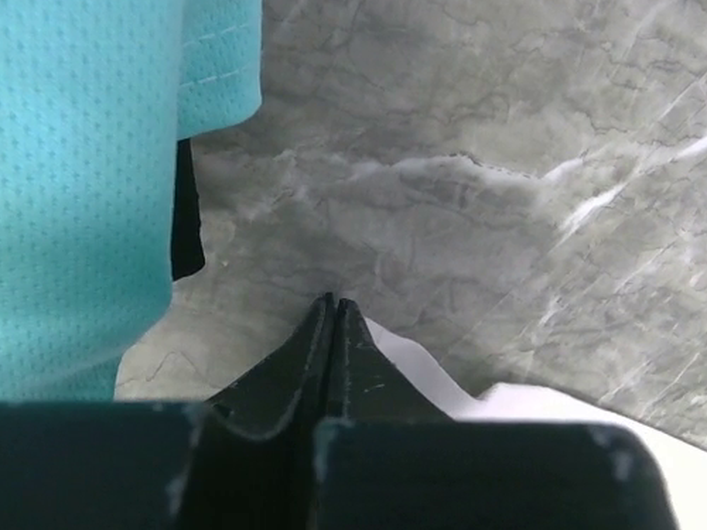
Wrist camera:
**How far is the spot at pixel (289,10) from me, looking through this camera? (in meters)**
0.118 m.

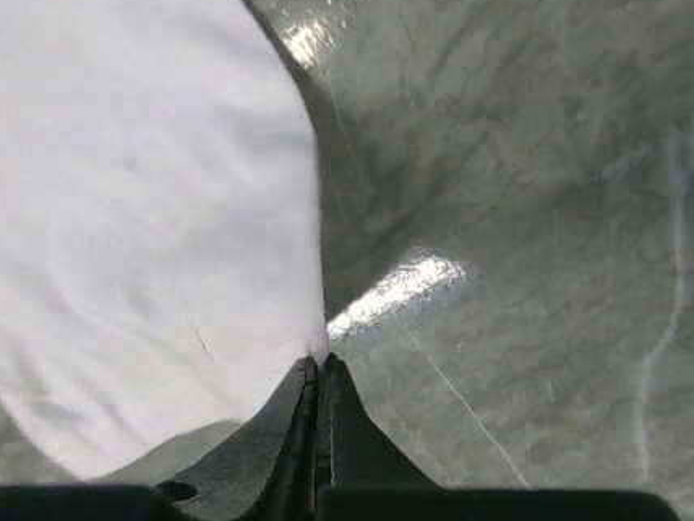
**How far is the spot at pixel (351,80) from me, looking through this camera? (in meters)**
0.177 m.

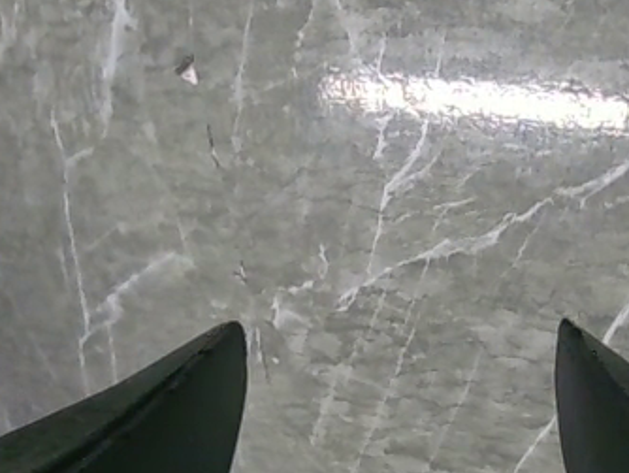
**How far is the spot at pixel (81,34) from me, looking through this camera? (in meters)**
0.367 m.

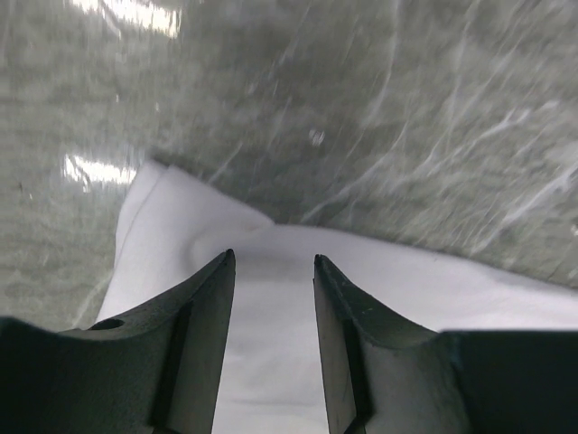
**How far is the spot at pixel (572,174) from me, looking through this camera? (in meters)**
0.194 m.

